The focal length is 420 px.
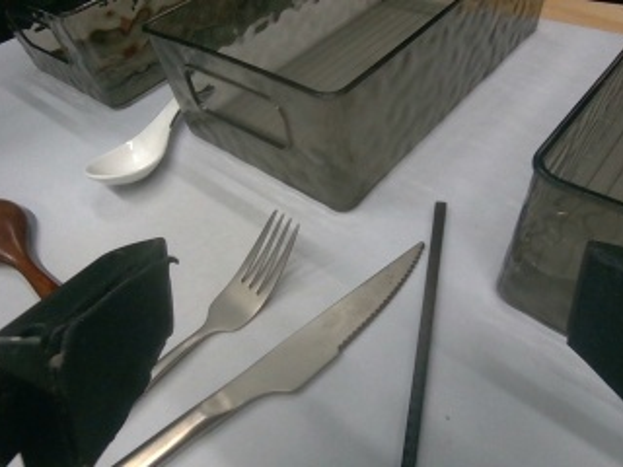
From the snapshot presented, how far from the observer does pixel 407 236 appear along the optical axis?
0.220 meters

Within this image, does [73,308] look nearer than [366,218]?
Yes

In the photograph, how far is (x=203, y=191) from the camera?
26.5 centimetres

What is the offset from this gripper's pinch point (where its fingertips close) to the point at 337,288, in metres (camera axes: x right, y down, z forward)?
(0.000, 0.021, 0.094)

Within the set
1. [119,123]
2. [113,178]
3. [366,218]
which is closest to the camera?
[366,218]

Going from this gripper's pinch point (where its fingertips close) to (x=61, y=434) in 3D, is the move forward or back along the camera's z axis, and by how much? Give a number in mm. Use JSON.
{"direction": "back", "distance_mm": 54}

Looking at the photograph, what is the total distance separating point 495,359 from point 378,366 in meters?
0.049

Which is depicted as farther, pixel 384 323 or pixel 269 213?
pixel 269 213

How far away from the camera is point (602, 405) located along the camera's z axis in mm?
155

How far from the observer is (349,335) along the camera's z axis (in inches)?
7.38

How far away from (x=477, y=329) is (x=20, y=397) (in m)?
0.169

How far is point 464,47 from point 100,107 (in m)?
0.281

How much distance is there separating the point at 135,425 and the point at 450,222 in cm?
17.6

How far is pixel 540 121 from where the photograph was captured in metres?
0.264

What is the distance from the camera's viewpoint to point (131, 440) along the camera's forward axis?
17.4cm

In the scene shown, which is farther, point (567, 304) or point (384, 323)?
point (384, 323)

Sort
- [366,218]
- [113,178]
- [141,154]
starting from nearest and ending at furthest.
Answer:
[366,218]
[113,178]
[141,154]

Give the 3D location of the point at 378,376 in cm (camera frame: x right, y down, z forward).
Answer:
(2.8, 6.0, 17.6)

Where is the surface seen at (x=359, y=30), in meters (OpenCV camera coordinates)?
(0.042, -0.179, 0.370)

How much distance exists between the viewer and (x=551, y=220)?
0.139 m

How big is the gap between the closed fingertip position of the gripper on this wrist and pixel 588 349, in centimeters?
5.5

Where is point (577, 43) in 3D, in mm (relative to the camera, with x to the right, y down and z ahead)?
(204, -146, 315)

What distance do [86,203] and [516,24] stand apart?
0.319 m

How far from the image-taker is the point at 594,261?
77mm

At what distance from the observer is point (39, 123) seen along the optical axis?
34.5 centimetres

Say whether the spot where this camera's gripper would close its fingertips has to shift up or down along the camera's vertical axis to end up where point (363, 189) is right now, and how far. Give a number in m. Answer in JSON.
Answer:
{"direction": "up", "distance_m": 0.031}

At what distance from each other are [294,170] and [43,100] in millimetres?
268
